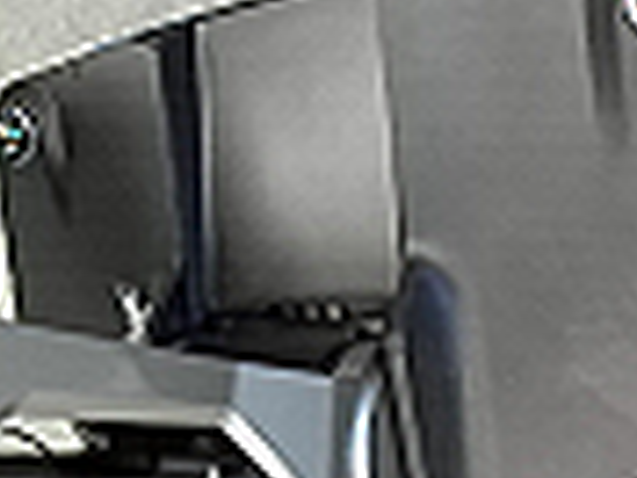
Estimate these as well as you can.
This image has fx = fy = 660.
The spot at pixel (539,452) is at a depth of 39.7 centimeters.
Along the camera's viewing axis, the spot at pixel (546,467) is 39.6 centimeters out.
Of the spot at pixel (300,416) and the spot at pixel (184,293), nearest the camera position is the spot at pixel (300,416).
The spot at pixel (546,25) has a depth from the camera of 36.0 centimeters.
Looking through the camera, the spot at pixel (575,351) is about 37.8 centimeters away.
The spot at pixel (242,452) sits 37.7 centimeters from the camera.
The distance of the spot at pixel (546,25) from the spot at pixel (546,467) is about 26.0 centimeters.
